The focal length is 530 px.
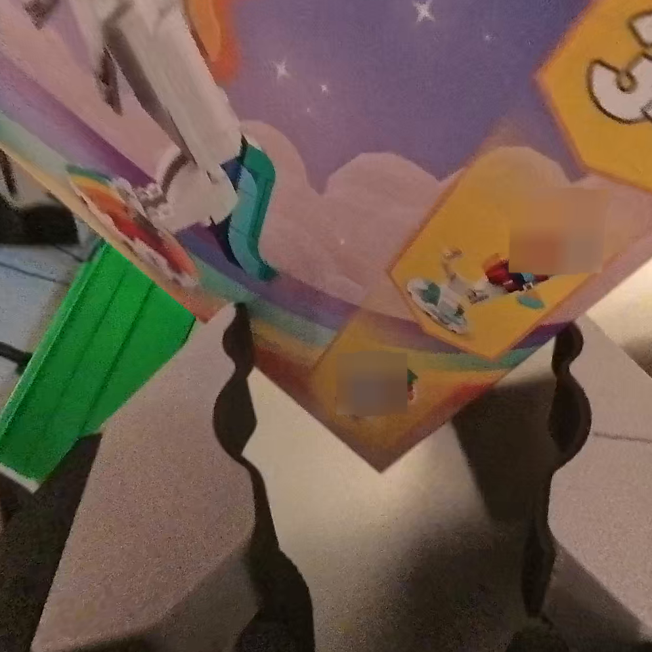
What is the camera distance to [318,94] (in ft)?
0.347

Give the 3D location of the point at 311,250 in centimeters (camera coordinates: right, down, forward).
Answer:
(-0.2, -1.7, 12.4)

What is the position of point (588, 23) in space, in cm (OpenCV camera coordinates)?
(4.0, -4.5, 7.7)

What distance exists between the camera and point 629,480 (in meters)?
0.073

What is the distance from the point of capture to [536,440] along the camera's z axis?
151 mm

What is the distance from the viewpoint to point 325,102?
10.6cm

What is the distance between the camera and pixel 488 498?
0.156 meters

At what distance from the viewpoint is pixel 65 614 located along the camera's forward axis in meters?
0.067

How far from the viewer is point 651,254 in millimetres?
89

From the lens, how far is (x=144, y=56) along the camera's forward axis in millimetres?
121

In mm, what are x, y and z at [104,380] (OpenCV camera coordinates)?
(-190, 51, 506)

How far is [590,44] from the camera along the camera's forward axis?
7.8cm
